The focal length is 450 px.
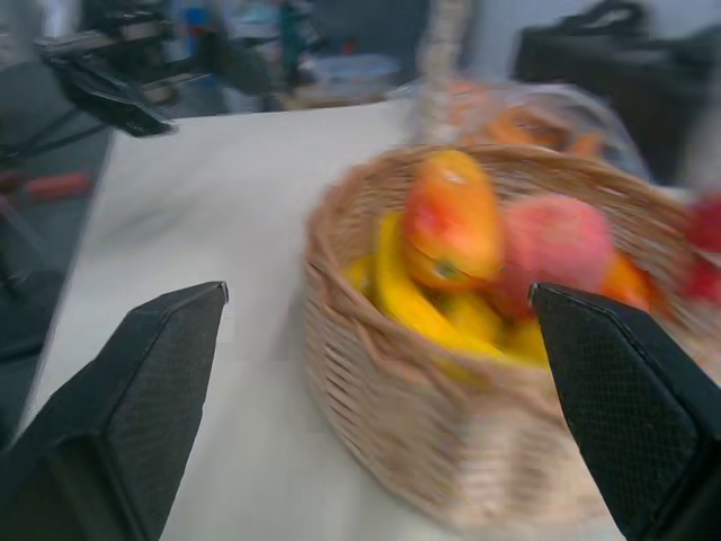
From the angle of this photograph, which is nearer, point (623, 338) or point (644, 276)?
point (623, 338)

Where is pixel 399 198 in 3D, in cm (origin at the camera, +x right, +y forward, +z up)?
(2.8, 27.7, 4.3)

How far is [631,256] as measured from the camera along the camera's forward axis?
0.261 metres

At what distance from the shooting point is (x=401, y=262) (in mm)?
223

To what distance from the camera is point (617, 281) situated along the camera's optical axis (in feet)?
0.788

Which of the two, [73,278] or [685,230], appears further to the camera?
[73,278]

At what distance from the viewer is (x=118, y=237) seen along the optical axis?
0.381 meters

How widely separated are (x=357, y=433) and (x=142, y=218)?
0.304m

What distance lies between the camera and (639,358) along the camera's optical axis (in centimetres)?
6.7

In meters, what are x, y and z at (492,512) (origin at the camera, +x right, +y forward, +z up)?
(0.056, 0.178, -0.099)

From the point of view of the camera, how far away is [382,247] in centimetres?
23.1

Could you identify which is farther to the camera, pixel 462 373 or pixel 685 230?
pixel 685 230

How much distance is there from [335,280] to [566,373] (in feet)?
0.387

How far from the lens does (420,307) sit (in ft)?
0.668

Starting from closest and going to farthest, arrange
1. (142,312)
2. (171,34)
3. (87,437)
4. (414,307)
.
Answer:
(87,437) < (142,312) < (414,307) < (171,34)

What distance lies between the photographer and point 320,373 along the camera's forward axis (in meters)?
0.215

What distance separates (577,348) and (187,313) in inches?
2.86

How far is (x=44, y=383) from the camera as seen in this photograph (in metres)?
0.261

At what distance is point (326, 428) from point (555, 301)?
17.6cm

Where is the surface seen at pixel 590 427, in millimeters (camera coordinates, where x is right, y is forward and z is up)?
(41, 77, -28)

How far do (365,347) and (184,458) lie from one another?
0.326 ft

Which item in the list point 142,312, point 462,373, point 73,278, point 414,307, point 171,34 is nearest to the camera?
point 142,312

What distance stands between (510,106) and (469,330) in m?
0.280
